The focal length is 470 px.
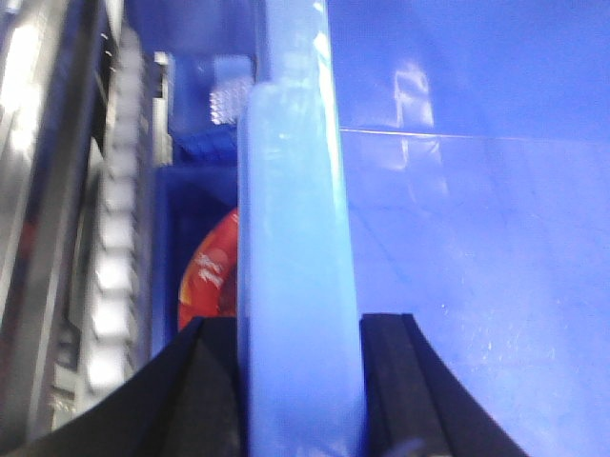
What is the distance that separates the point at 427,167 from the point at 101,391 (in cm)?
27.3

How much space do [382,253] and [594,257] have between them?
14.3cm

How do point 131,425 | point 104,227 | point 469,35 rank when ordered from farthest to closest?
1. point 104,227
2. point 469,35
3. point 131,425

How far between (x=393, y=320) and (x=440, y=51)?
0.724 feet

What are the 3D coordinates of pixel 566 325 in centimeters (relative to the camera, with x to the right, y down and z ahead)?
(16.7, 7.2, 29.0)

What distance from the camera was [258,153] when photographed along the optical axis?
0.10 m

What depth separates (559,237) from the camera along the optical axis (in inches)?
12.32

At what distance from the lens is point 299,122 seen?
10.1 centimetres

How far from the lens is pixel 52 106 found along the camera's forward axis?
1.358 ft

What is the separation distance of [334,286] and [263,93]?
0.04 meters

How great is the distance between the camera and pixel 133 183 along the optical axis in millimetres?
432

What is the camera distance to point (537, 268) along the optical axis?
0.991ft

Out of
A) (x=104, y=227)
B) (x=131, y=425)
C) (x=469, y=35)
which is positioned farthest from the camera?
(x=104, y=227)

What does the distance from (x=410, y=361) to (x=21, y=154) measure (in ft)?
1.26

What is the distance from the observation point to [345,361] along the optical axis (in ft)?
0.28

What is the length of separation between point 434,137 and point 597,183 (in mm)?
120

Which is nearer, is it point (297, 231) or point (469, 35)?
point (297, 231)

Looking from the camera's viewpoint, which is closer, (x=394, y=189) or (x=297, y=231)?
(x=297, y=231)

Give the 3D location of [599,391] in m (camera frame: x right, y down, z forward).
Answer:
(0.179, 0.108, 0.276)

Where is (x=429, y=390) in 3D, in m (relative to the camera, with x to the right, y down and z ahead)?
(0.023, 0.031, 0.079)

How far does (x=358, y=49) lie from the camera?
274 mm

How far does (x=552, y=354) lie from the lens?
282mm

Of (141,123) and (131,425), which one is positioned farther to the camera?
(141,123)
